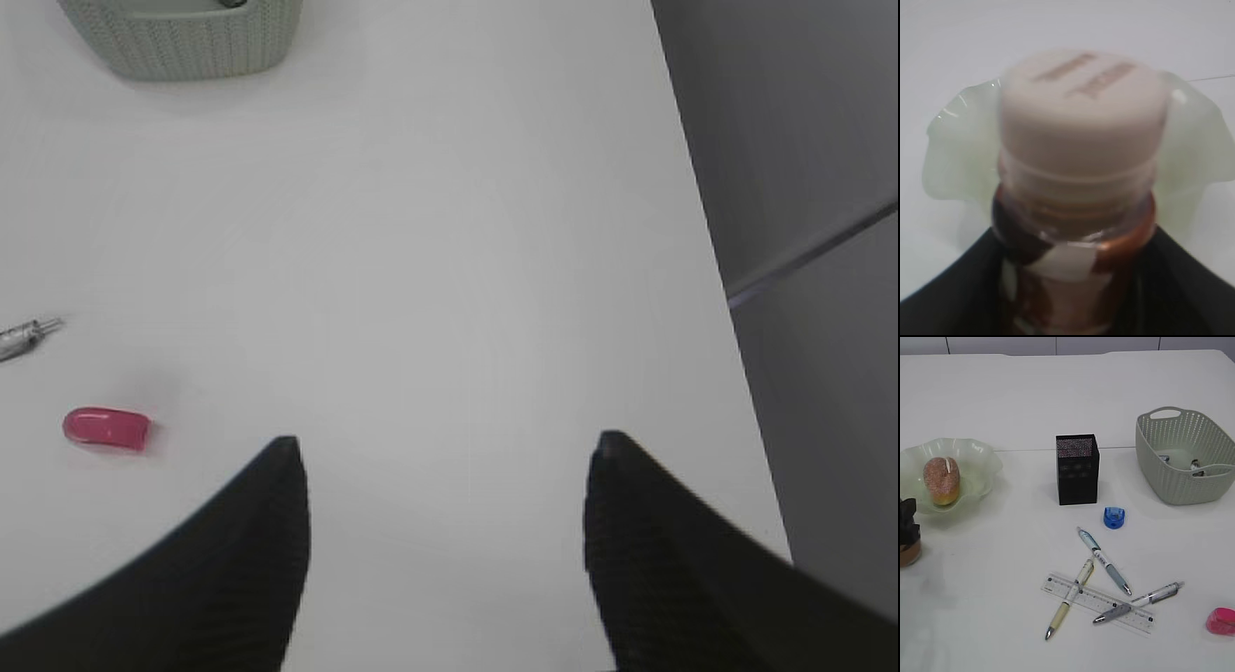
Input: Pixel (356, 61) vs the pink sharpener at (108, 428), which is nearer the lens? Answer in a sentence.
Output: The pink sharpener at (108, 428) is closest.
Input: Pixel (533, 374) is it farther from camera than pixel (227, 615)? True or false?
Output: True.
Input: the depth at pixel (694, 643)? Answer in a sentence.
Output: It's about 7.6cm away.
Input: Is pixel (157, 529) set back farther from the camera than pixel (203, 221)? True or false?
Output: False.
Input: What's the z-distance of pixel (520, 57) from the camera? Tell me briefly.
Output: Depth: 53.0cm.
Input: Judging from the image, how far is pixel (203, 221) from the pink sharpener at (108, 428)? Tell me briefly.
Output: Approximately 14.5cm.
